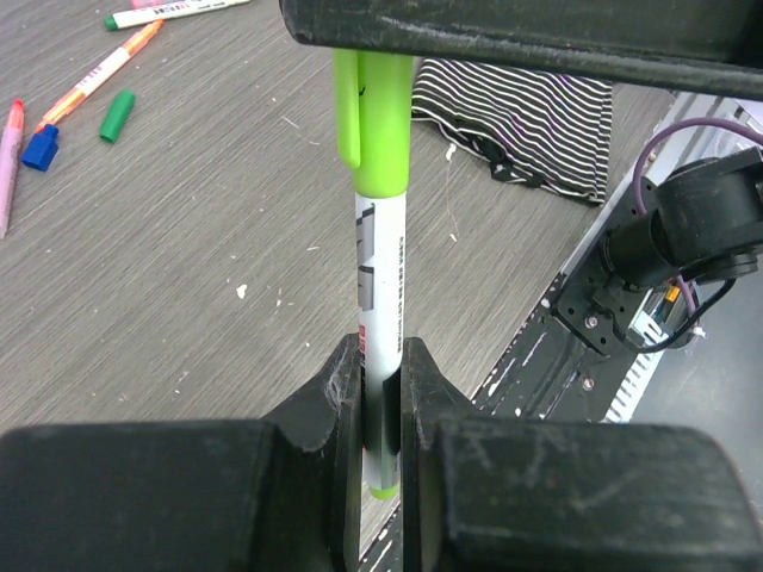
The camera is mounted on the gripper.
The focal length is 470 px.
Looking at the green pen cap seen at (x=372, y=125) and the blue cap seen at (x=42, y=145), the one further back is the blue cap.
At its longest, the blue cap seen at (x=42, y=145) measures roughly 3.6 cm.
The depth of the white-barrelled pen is 10.3 cm.
